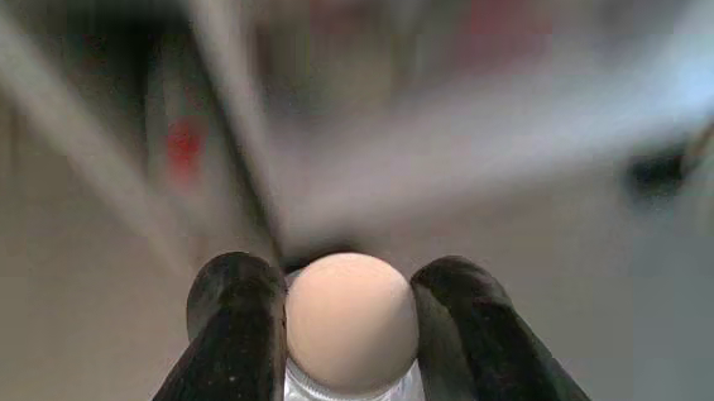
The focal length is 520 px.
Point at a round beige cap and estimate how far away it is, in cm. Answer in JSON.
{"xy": [350, 321], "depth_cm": 9.2}
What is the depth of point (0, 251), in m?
0.841
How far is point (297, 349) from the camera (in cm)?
9.2
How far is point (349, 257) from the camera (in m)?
0.101
